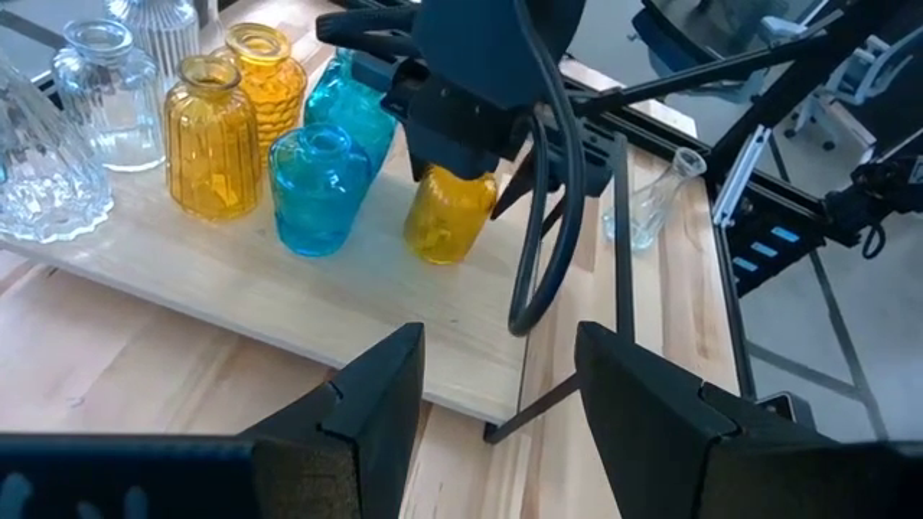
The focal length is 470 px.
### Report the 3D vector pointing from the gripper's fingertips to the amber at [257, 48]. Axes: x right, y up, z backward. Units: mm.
(-160, 175, -226)

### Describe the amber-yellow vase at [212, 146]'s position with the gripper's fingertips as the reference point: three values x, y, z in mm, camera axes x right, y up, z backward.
(-178, 97, -200)

